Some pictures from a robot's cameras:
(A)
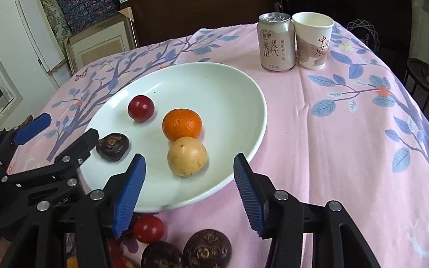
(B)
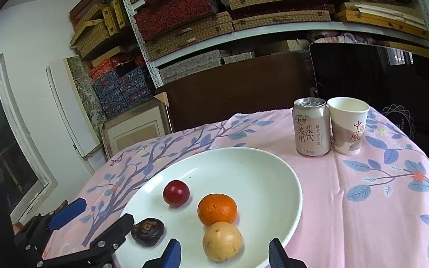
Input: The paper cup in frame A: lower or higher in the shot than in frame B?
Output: higher
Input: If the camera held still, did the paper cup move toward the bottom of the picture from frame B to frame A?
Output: no
